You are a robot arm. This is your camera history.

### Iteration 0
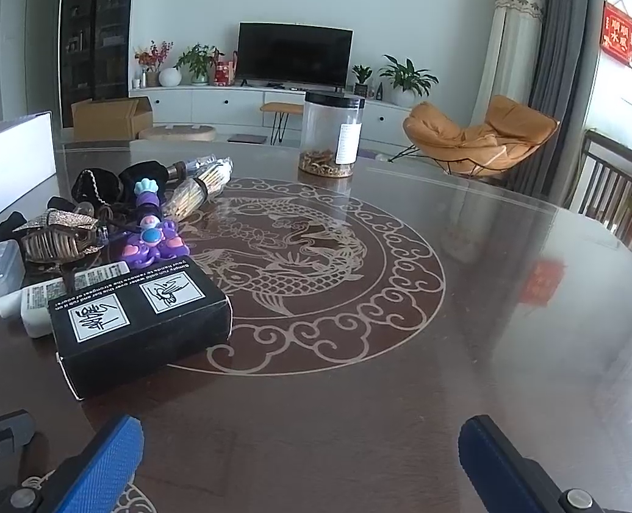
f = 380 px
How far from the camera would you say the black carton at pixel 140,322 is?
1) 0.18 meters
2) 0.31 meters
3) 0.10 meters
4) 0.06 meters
1) 0.18 meters
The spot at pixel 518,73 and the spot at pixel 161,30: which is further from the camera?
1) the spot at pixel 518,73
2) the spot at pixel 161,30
2) the spot at pixel 161,30

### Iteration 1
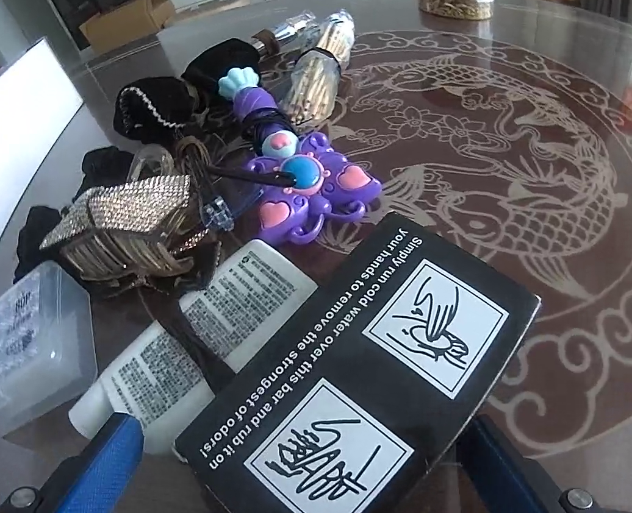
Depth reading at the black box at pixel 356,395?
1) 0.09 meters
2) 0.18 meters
1) 0.09 meters
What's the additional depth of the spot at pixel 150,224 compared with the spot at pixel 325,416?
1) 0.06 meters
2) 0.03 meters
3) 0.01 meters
2) 0.03 meters
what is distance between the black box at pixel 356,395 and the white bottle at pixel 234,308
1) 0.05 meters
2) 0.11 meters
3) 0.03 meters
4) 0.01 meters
1) 0.05 meters
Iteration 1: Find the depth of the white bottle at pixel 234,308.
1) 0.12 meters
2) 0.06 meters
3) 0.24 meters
1) 0.12 meters
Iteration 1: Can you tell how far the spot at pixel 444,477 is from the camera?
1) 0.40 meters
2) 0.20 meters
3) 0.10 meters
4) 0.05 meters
3) 0.10 meters

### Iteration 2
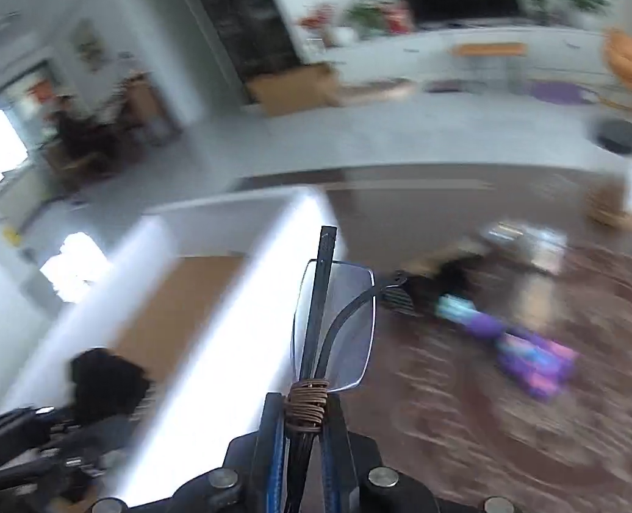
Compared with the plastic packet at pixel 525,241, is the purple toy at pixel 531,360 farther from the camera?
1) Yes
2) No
2) No
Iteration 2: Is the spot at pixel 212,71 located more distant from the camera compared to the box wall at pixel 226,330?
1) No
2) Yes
2) Yes
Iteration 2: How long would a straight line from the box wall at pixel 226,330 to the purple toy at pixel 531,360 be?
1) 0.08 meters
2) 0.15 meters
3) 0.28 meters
3) 0.28 meters
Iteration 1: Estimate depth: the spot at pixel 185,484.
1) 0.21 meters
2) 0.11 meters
2) 0.11 meters
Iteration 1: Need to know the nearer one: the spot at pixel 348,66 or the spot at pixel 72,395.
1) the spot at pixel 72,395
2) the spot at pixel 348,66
1) the spot at pixel 72,395
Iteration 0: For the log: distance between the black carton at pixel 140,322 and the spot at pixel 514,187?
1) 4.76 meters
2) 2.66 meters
2) 2.66 meters
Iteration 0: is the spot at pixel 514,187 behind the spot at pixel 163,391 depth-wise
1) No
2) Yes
2) Yes
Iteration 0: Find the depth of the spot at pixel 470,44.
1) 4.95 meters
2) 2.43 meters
2) 2.43 meters
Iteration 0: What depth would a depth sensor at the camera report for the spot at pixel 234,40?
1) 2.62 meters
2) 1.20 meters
1) 2.62 meters
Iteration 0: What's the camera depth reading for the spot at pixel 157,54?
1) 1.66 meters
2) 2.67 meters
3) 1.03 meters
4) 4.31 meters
2) 2.67 meters
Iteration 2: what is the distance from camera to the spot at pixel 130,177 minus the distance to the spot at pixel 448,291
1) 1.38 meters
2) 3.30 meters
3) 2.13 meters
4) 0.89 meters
2) 3.30 meters
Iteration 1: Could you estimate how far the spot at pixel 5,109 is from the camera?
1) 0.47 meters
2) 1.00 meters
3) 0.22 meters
3) 0.22 meters
